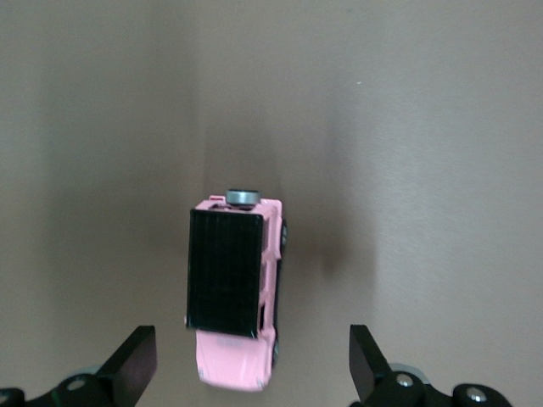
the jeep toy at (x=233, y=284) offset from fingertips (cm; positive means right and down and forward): [-1.2, -1.8, 1.9]
